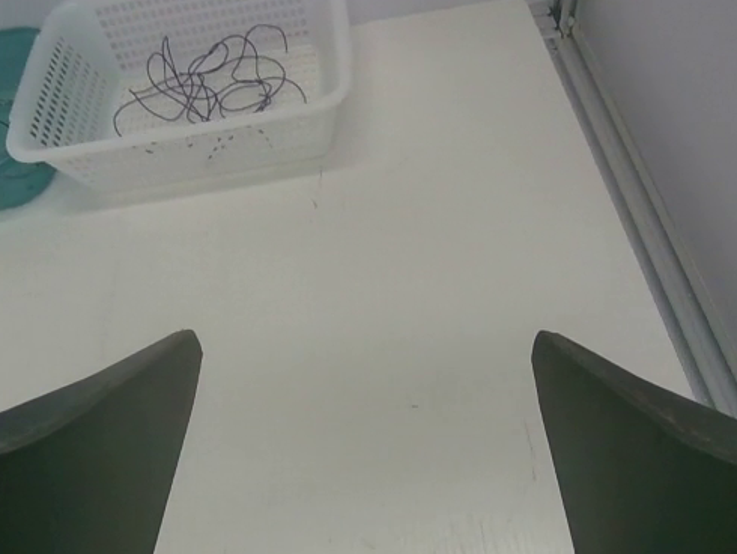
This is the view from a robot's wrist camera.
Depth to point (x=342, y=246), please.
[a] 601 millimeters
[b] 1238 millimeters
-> [a] 601 millimeters
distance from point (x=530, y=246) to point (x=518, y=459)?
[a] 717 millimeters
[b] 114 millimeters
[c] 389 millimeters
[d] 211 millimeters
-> [d] 211 millimeters
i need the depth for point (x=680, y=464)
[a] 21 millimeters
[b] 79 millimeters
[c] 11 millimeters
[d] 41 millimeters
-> [b] 79 millimeters
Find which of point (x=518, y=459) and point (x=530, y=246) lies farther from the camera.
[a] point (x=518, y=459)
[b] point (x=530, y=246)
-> [b] point (x=530, y=246)
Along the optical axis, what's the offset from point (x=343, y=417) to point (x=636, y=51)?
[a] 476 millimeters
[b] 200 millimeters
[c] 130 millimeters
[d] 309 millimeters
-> [c] 130 millimeters
